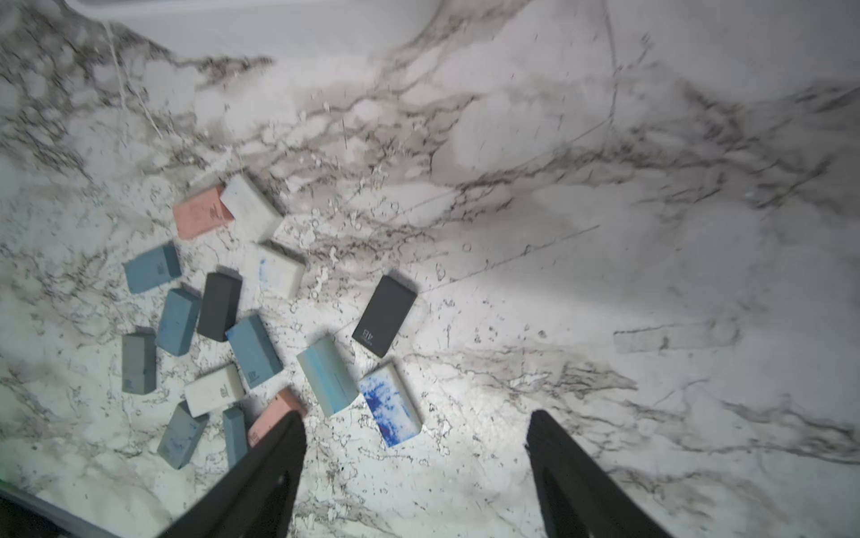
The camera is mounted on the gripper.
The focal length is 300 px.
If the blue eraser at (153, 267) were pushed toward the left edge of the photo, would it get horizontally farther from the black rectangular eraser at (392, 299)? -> yes
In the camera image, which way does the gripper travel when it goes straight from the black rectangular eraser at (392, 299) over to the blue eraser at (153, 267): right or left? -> left
